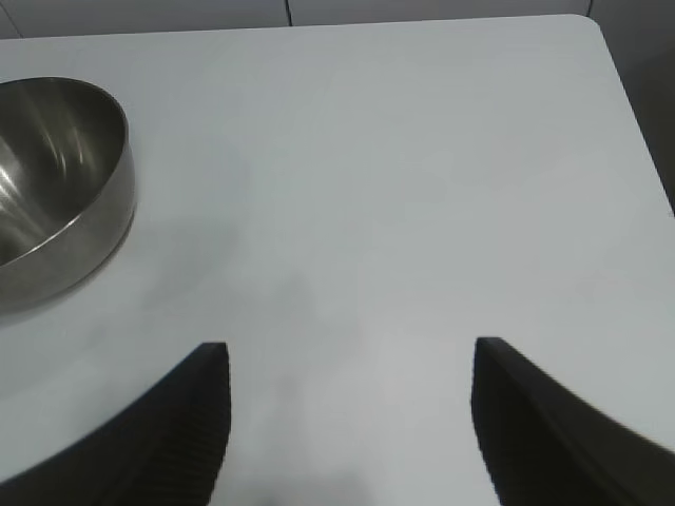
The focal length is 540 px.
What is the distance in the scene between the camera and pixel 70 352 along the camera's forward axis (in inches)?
14.13

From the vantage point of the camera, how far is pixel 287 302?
1.230ft

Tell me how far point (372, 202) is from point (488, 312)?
0.426ft

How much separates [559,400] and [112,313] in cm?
34.7

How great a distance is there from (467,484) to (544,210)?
21.9cm

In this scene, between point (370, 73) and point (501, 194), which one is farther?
point (370, 73)

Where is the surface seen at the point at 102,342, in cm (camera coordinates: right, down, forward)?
(-15.8, 6.7, 36.2)

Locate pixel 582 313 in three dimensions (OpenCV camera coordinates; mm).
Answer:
(159, 48, 358)

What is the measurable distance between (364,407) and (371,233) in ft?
0.454

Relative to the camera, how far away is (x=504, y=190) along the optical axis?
0.436 m

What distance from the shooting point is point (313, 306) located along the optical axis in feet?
1.217

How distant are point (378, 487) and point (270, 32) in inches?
20.08

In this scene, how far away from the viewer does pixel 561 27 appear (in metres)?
0.596

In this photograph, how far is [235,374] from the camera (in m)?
0.341

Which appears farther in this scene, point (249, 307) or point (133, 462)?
point (249, 307)

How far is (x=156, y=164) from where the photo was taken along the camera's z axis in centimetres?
47.8

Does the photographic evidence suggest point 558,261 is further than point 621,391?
Yes

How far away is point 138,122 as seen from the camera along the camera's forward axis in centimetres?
51.9

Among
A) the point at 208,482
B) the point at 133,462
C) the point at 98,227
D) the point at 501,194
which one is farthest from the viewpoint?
the point at 501,194

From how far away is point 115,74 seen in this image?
1.897 ft

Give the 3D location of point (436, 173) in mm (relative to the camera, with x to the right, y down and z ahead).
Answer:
(80, -57, 453)

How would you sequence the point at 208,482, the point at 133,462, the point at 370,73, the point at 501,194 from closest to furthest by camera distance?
the point at 133,462, the point at 208,482, the point at 501,194, the point at 370,73

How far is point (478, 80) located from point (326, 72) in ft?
0.506
